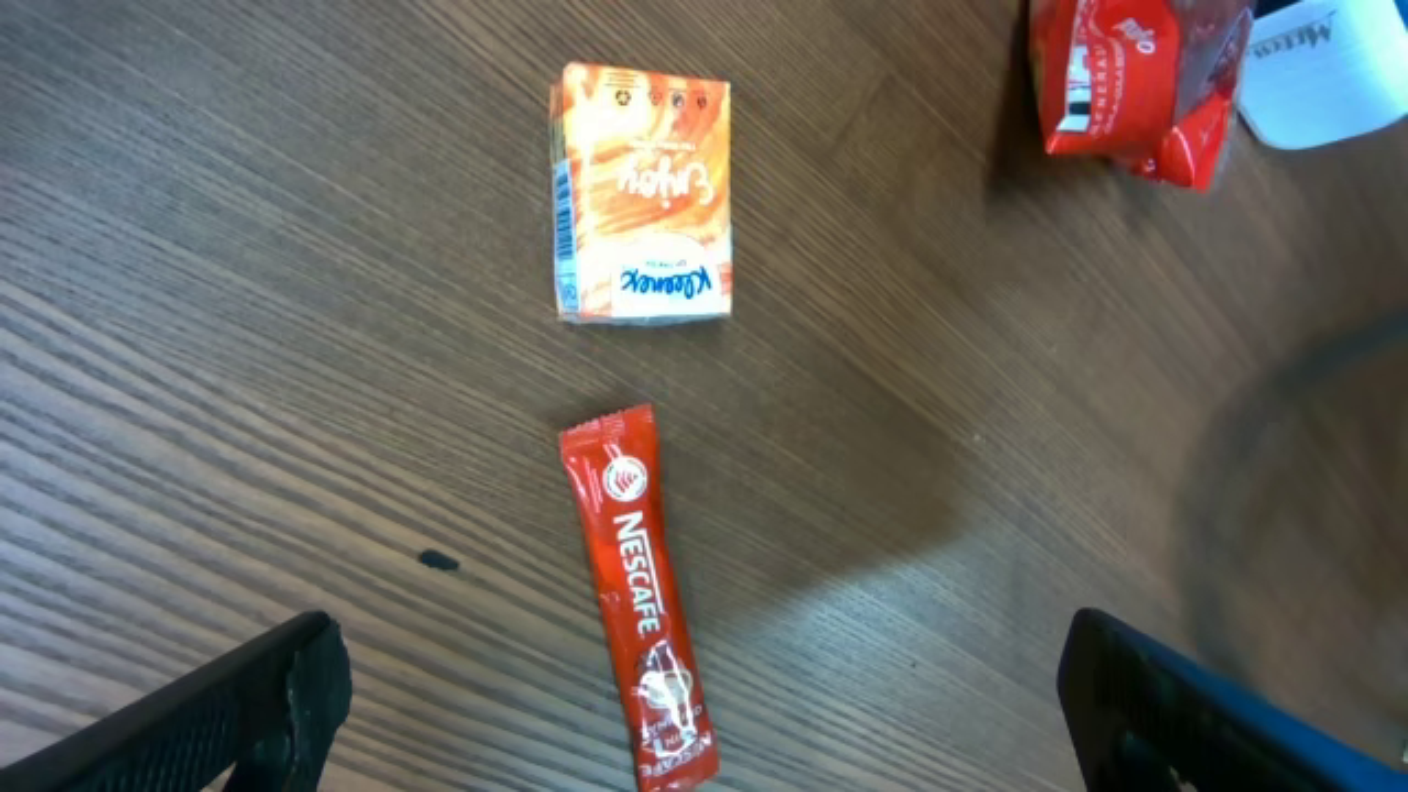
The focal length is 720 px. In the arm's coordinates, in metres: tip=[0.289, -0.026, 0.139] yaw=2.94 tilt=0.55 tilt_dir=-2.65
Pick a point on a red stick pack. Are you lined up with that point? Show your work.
Red stick pack: at (608, 447)
Spot straight below the gripper: (503, 448)
Offset right in the picture ≈ 0.033 m
Offset up in the picture ≈ 0.000 m
Picture right, in the arm's axes = (cos(yaw), sin(yaw)) = (cos(2.94), sin(2.94)) = (-0.980, 0.200)
Picture up, in the arm's axes = (-sin(yaw), cos(yaw)) = (-0.200, -0.980)
Move = offset right * picture right + offset up * picture up = 0.033 * (-0.980, 0.200) + 0.000 * (-0.200, -0.980) = (-0.032, 0.007) m
Goal = tip + move = (0.289, -0.026) + (-0.032, 0.007) = (0.257, -0.019) m
Length of the move = sqrt((-0.032)^2 + 0.007^2) = 0.033 m
Lined up (within 0.02 m)? 0.033 >= 0.02, so no
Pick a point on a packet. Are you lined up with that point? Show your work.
Packet: at (643, 227)
Spot straight below the gripper: (503, 448)
Offset right in the picture ≈ 0.038 m
Offset up in the picture ≈ 0.070 m
Picture right, in the arm's axes = (cos(yaw), sin(yaw)) = (cos(2.94), sin(2.94)) = (-0.980, 0.200)
Picture up, in the arm's axes = (-sin(yaw), cos(yaw)) = (-0.200, -0.980)
Move = offset right * picture right + offset up * picture up = 0.038 * (-0.980, 0.200) + 0.070 * (-0.200, -0.980) = (-0.051, -0.061) m
Goal = tip + move = (0.289, -0.026) + (-0.051, -0.061) = (0.238, -0.087) m
Length of the move = sqrt((-0.051)^2 + (-0.061)^2) = 0.080 m
Lined up (within 0.02 m)? 0.080 >= 0.02, so no
